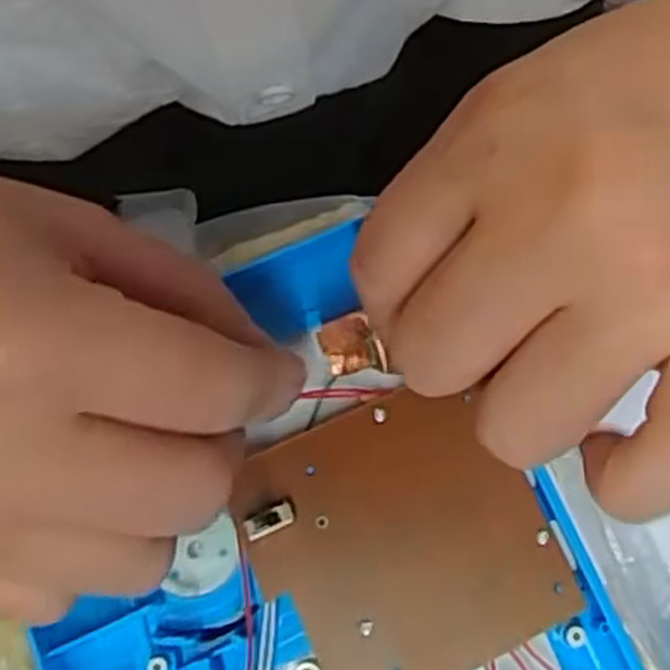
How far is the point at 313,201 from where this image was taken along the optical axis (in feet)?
0.893

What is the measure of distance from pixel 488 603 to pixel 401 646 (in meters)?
0.025

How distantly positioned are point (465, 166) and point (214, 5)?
0.092 metres

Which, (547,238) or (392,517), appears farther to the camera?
(392,517)

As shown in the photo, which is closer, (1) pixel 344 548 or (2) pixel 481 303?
(2) pixel 481 303

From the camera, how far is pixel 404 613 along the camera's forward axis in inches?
9.35

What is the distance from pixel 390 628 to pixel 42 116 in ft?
0.580

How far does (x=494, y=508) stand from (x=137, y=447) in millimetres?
100

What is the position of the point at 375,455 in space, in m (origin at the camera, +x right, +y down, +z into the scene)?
(0.012, 0.032, 0.247)

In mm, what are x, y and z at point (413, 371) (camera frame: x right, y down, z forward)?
(16, 7, 184)

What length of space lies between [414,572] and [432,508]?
0.017m

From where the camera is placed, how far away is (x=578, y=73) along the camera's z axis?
17.2cm

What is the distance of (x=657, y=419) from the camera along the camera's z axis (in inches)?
6.42

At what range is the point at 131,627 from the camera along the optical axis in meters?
0.248

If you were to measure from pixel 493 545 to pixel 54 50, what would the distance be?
0.174m

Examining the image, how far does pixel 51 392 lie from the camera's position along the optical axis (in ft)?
0.584

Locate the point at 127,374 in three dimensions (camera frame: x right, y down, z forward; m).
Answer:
(-0.039, 0.007, 0.183)

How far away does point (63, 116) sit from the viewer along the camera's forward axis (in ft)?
0.919

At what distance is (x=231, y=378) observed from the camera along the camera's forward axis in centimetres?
19.8

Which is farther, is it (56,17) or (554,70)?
(56,17)

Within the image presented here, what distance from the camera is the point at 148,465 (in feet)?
0.622
